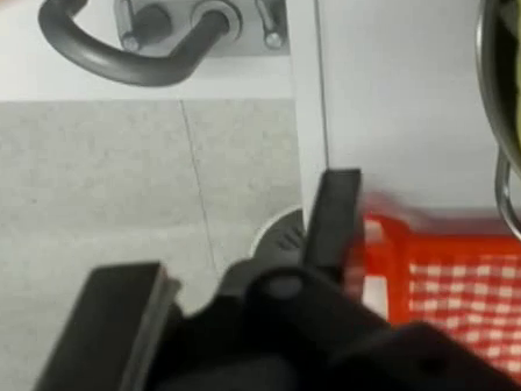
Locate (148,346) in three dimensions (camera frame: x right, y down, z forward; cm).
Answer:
(-1.2, 1.7, 10.7)

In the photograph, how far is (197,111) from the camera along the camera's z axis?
48.30 inches

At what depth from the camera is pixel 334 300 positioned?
11.4 centimetres

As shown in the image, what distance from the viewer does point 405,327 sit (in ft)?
0.324

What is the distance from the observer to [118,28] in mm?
665

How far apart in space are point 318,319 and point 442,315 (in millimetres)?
186

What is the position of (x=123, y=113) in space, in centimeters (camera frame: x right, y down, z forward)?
(-18.7, -11.7, 126.0)

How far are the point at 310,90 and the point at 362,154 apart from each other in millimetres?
26

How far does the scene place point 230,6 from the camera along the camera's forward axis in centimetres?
63.4

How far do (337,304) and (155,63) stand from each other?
1.440ft

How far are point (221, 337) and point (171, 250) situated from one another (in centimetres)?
123.6

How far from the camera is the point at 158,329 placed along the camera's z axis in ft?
0.362

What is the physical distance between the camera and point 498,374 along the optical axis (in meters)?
0.088

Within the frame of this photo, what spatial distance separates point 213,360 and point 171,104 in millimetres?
1129

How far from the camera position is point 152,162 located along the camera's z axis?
1.284 m

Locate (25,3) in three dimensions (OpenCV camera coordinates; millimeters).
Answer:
(-176, -149, 699)

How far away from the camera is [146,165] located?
128.8 centimetres

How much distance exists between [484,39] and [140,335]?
12.7 cm
